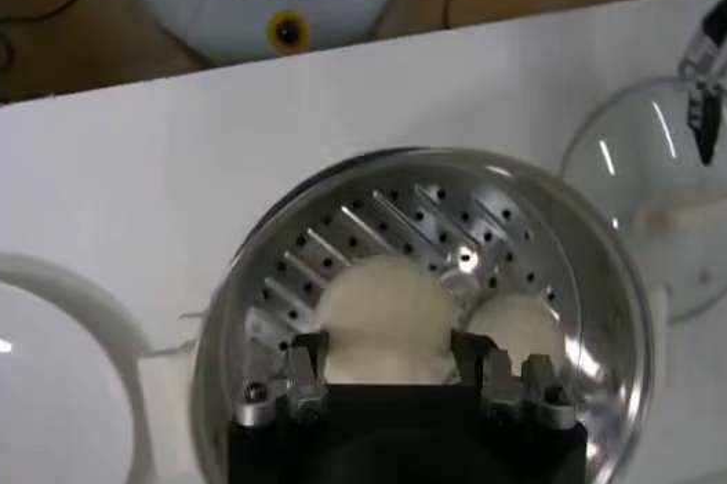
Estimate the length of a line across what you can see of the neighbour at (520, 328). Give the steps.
Physical span ≈ 5.4 cm
Endpoints: (490, 298), (545, 353)
Span in pixels = √((545 − 490)² + (353 − 298)²) = 78 px
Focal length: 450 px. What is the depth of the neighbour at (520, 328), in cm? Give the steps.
Distance = focal length × physical span / span in pixels = 450 × 5.4 / 78 = 31.2 cm
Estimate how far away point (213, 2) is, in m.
0.863
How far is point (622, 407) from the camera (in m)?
0.314
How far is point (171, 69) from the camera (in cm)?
101.0
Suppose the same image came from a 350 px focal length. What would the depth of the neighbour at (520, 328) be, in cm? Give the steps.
Distance = focal length × physical span / span in pixels = 350 × 5.4 / 78 = 24.2 cm
